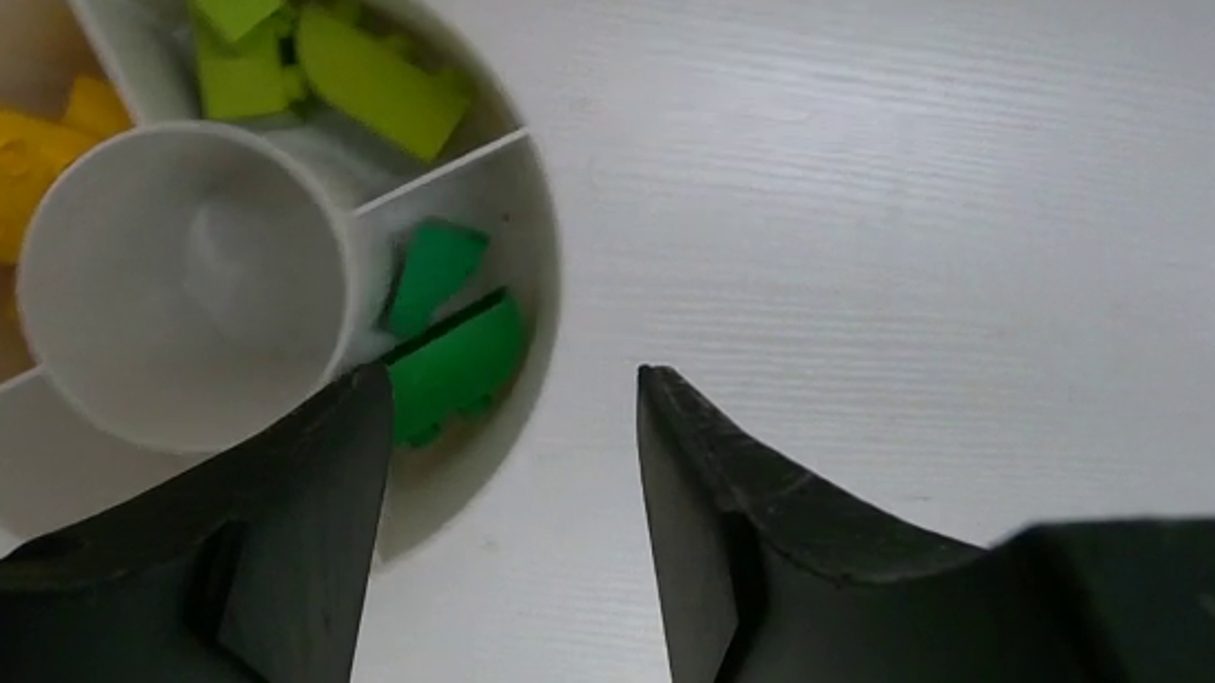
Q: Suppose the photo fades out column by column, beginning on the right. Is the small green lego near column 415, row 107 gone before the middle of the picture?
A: no
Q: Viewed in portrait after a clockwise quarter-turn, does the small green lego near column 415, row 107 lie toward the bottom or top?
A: top
